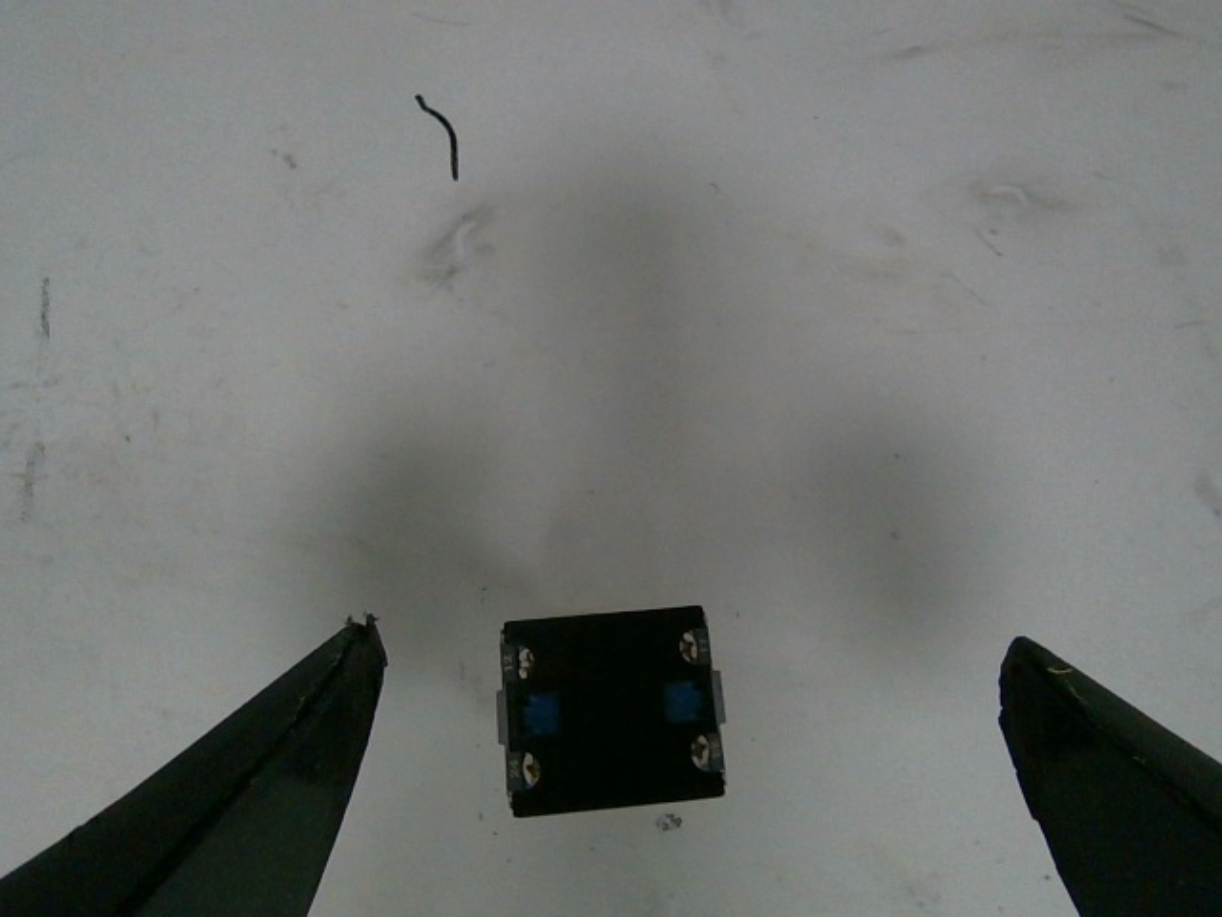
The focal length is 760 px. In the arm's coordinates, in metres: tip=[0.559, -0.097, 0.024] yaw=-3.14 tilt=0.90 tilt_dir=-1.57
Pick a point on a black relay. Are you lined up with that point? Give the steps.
Black relay: pixel (613, 709)
Spot straight below the gripper: (664, 650)
Gap right in the image: about -0.008 m
Gap up in the image: about -0.009 m
Image right, in the arm's axes = (cos(yaw), sin(yaw)) = (cos(-3.14), sin(-3.14)) = (-1.000, -0.002)
Image up, in the arm's axes = (-sin(yaw), cos(yaw)) = (0.002, -1.000)
Move = gap right * image right + gap up * image up = -0.008 * (-1.000, -0.002) + (-0.009) * (0.002, -1.000) = (0.008, 0.009) m
Goal = tip + move = (0.559, -0.097) + (0.008, 0.009) = (0.567, -0.088) m
Length of the move = sqrt(0.008^2 + 0.009^2) = 0.012 m
Lined up (within 0.02 m)? 0.012 < 0.02, so yes
